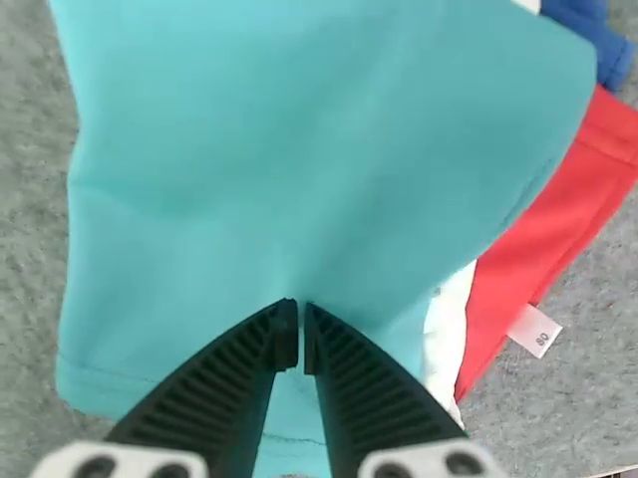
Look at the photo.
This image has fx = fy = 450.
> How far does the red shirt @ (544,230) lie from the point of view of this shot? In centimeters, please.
Estimated at 17.5 centimeters.
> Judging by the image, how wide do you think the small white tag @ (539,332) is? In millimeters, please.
17 millimeters
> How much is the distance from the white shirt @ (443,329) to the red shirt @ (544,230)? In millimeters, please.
approx 55 millimeters
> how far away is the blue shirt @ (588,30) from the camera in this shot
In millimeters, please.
Its depth is about 171 millimeters.
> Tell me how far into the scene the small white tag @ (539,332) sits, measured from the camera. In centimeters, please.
I'd say 18.4 centimeters.
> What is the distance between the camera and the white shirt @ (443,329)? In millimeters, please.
The white shirt @ (443,329) sits about 169 millimeters away.
